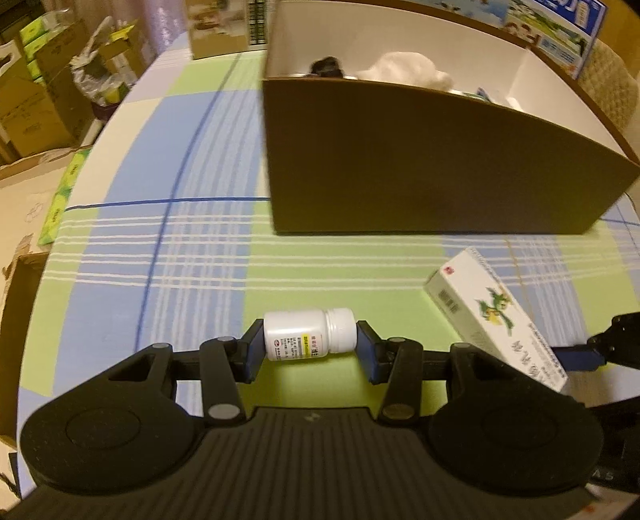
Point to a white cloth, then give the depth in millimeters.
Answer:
(404, 74), 280 millimeters

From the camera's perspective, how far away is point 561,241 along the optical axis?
22.8 cm

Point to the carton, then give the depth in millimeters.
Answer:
[492,312], 162 millimeters

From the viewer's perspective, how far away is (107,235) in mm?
207

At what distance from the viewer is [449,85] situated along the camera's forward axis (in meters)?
0.276

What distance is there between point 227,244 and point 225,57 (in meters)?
0.328

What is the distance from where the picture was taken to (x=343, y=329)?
14.4 cm

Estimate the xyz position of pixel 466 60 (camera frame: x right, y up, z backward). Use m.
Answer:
(0.204, 0.257, -0.296)

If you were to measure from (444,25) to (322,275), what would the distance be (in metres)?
0.336

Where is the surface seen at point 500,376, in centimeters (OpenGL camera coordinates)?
(5.6, -3.6, -7.1)

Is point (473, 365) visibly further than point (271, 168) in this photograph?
No

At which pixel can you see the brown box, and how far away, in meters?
[420, 168], 0.159 meters

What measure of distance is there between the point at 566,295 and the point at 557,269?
2.7 centimetres

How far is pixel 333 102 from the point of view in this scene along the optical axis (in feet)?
0.396

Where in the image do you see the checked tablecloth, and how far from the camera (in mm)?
[159, 280], 192 mm

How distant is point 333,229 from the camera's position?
0.209 metres

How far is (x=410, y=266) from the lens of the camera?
0.207m

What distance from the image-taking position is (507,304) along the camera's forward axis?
16.5cm

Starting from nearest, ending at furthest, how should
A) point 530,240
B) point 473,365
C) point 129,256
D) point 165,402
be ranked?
point 165,402
point 473,365
point 129,256
point 530,240

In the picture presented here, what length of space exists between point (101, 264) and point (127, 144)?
146 millimetres

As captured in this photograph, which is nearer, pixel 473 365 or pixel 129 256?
pixel 473 365

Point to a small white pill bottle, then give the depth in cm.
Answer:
[310,334], 14.1 cm
